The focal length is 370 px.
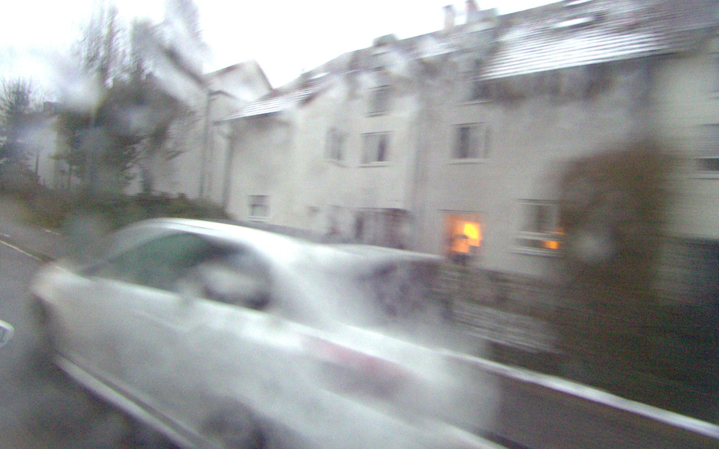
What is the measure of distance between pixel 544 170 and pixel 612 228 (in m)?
3.93

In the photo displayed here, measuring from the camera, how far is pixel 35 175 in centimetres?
2097

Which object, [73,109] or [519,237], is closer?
[519,237]

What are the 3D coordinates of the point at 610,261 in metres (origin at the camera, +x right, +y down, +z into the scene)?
(3.13, 0.33, 4.62)

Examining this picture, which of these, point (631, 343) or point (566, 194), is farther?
point (566, 194)

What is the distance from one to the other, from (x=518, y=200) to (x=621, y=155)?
160 inches

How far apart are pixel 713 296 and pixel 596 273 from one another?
163cm

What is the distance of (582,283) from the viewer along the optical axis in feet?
15.5

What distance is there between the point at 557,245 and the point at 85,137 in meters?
15.6

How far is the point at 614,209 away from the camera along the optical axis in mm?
4283

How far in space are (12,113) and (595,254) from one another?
27.8 meters

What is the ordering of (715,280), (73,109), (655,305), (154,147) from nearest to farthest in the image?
(715,280)
(655,305)
(154,147)
(73,109)

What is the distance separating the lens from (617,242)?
15.5 ft

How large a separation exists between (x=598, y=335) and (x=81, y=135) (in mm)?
16457

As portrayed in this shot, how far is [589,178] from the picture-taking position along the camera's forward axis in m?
4.71

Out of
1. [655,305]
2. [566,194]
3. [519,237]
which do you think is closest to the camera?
[655,305]

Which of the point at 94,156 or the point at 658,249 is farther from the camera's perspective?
the point at 94,156

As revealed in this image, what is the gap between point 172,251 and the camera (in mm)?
2430

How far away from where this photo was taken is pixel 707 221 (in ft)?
29.0

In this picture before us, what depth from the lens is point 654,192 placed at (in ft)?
14.0

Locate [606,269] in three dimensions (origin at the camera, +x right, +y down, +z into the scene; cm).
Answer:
(317, 43, 477)

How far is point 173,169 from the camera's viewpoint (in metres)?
19.2

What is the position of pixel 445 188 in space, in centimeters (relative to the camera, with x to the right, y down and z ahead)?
(283, -148, 1240)
